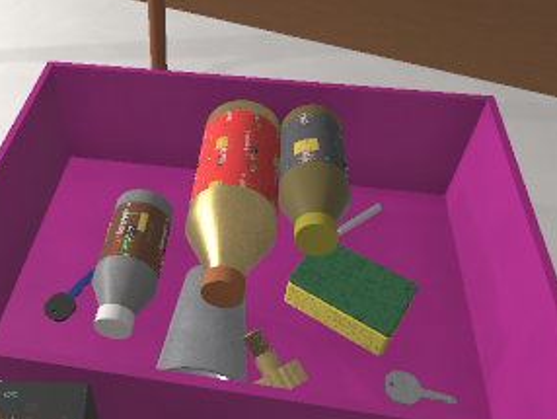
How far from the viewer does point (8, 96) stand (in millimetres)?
669

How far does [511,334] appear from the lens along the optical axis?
1.493 ft

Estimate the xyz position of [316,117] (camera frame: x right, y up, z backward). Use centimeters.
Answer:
(2.9, 7.8, -51.0)

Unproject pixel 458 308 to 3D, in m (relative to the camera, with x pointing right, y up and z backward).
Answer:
(0.145, -0.082, -0.535)

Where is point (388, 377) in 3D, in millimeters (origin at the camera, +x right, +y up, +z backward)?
(79, -127, -479)

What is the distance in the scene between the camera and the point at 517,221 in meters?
0.463

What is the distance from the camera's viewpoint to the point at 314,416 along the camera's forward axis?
34.4 centimetres

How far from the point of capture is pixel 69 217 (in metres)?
0.549

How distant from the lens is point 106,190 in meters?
0.579

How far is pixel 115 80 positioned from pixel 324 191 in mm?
232

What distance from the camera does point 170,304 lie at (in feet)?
1.636

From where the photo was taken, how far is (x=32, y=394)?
26.3cm

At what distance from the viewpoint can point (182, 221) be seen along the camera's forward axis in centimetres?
56.3
